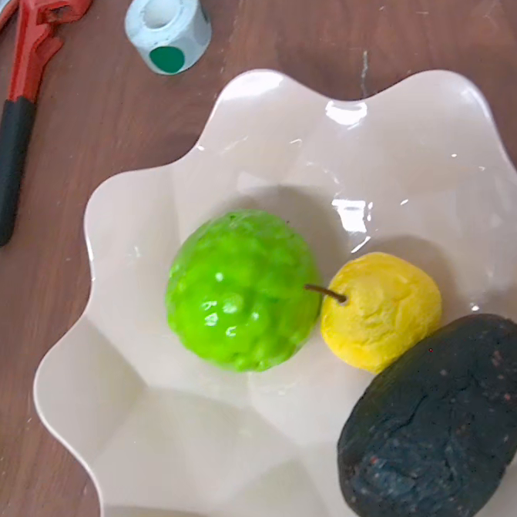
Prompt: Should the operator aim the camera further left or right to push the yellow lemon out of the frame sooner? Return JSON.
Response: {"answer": "left"}

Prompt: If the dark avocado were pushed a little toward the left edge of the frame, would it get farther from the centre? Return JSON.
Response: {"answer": "no"}

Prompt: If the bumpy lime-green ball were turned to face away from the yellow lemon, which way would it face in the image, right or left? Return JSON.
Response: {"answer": "left"}

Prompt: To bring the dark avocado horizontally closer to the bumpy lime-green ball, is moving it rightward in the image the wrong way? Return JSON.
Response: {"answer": "yes"}

